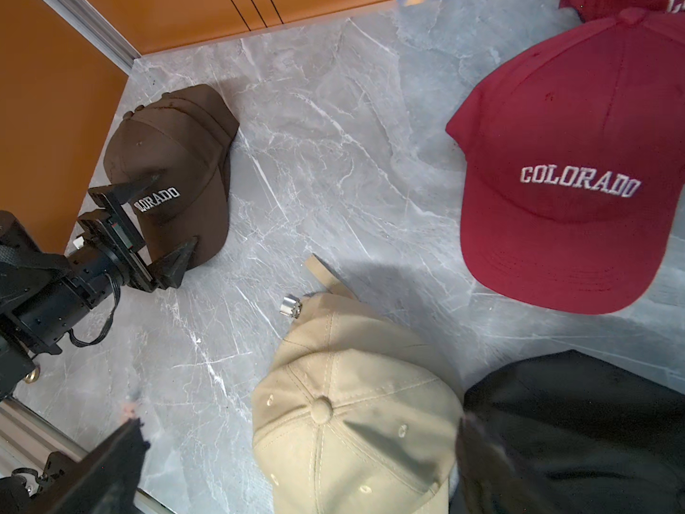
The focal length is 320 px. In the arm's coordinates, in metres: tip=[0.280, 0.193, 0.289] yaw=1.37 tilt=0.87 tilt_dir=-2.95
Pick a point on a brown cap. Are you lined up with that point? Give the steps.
Brown cap: pixel (175, 141)
Where the gripper would land, going straight down: (389, 399)
Gap right in the picture ≈ -0.270 m
Gap up in the picture ≈ 0.297 m
Picture right, in the arm's axes = (cos(yaw), sin(yaw)) = (cos(1.37), sin(1.37)) = (0.199, 0.980)
Picture up, in the arm's axes = (-sin(yaw), cos(yaw)) = (-0.980, 0.199)
Move = gap right × picture right + gap up × picture up = -0.270 × (0.199, 0.980) + 0.297 × (-0.980, 0.199) = (-0.345, -0.205) m
Goal = tip + move = (0.280, 0.193) + (-0.345, -0.205) = (-0.065, -0.012) m
Distance to move = √((-0.345)² + (-0.205)²) = 0.401 m
Lined up (within 0.02 m)? 0.401 ≥ 0.02, so no
